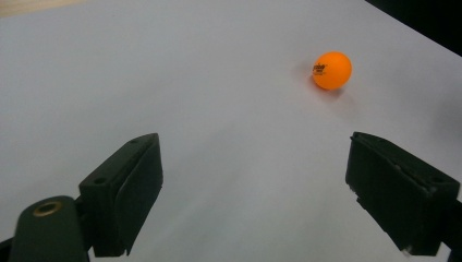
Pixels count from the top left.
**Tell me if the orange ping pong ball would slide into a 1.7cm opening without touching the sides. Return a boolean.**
False

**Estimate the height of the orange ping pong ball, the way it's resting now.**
Approx. 3.7cm

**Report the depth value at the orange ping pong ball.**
Approx. 24.1cm

